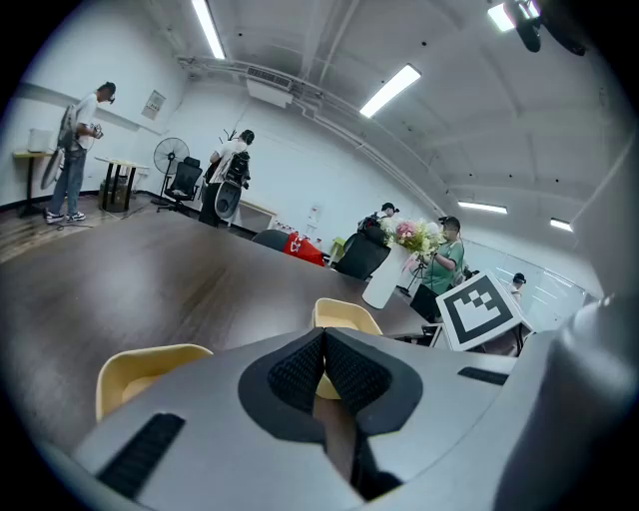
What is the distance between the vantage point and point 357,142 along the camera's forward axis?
2.578 meters

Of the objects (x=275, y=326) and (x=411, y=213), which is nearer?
(x=275, y=326)

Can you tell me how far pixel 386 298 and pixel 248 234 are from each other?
10.290 feet

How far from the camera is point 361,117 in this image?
240.9 cm

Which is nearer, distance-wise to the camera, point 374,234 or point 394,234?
point 394,234

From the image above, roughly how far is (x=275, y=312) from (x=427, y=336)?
9.98 inches

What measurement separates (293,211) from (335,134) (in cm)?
202.6

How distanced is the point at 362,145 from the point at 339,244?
7.004 feet

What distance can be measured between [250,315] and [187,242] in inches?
12.11

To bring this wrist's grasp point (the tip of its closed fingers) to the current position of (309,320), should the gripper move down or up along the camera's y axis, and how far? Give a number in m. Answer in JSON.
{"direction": "down", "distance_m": 0.087}

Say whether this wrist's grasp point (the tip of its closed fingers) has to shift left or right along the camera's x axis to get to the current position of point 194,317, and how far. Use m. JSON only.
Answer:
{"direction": "left", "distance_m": 0.194}

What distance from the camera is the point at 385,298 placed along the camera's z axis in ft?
1.630

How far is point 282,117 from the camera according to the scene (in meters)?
2.509

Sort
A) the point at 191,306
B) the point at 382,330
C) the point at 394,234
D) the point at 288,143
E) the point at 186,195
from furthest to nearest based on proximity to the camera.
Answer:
1. the point at 288,143
2. the point at 186,195
3. the point at 394,234
4. the point at 382,330
5. the point at 191,306

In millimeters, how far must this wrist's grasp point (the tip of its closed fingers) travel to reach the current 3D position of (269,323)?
180

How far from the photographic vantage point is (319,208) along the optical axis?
3224 millimetres

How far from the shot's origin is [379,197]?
3.498m

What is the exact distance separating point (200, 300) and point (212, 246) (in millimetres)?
248

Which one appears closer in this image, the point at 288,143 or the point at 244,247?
the point at 244,247

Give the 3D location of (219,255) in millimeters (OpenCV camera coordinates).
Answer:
(-276, 6, 369)

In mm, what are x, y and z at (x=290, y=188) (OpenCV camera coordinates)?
(-629, -1387, 2991)

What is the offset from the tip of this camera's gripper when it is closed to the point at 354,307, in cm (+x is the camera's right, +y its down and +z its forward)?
(6.3, 5.6, 18.1)

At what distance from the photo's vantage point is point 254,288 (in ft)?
1.036

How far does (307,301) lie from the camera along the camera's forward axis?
0.364 m

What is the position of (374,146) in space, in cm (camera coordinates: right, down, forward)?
(128.5, -253.1, 298.1)

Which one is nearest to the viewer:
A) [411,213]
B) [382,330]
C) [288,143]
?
[382,330]

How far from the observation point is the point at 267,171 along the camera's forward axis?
2.795m
